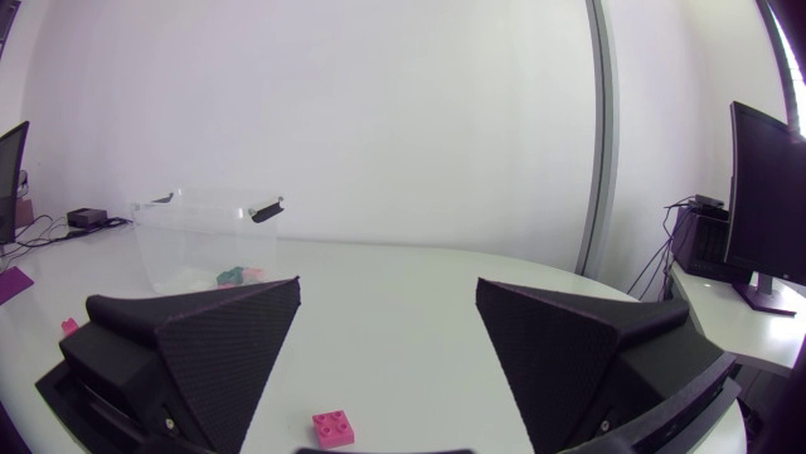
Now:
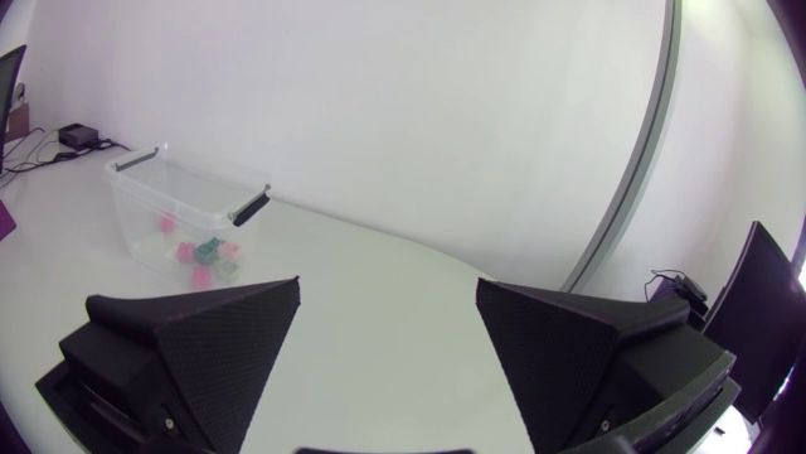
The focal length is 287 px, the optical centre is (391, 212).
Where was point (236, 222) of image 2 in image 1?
[255, 218]
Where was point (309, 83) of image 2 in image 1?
[298, 124]
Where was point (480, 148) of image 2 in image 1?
[463, 141]
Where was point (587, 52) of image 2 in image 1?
[528, 30]
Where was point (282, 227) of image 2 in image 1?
[300, 255]
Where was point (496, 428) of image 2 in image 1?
hidden
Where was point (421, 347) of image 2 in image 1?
[460, 316]
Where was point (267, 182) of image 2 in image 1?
[279, 195]
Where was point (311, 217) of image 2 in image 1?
[326, 245]
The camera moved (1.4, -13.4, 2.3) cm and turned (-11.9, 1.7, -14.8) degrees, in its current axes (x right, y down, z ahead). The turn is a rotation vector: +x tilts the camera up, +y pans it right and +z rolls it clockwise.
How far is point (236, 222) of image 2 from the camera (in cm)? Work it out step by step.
Match in image 1: (255, 218)
Lens distortion: too large to triangulate
Estimated depth ≈ 33.5 cm
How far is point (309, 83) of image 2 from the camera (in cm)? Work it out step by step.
Match in image 1: (298, 124)
Lens distortion: too large to triangulate
Estimated depth ≈ 64.9 cm
